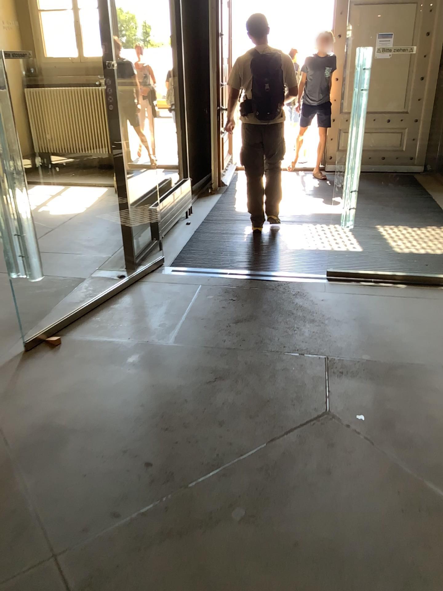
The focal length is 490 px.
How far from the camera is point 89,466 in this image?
77.5 inches

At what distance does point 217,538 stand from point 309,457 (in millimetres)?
521

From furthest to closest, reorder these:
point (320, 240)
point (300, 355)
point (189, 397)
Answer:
point (320, 240)
point (300, 355)
point (189, 397)

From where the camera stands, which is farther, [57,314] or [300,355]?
[57,314]

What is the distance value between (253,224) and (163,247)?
85 cm

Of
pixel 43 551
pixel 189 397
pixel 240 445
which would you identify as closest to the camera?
pixel 43 551

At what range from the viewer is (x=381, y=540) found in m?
1.65

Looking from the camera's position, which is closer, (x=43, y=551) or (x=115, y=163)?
(x=43, y=551)

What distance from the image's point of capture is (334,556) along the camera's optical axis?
159 cm

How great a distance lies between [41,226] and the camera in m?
4.69

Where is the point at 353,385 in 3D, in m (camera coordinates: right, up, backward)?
(0.66, -0.48, -2.44)

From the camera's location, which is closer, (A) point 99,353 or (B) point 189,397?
(B) point 189,397

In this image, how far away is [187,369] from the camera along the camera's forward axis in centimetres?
259

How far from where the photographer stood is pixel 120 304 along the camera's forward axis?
10.9 ft

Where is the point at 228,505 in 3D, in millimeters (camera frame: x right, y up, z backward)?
(29, -783, -1776)

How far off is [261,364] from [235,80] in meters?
2.70

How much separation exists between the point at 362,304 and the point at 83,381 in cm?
182

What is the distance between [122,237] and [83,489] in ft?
7.33

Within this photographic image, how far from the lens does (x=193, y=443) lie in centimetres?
208

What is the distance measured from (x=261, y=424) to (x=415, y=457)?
0.64 m

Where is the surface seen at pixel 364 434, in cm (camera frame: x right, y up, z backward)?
(62, -62, -211)

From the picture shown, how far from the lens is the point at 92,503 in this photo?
1800 mm

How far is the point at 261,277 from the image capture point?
3.67 m
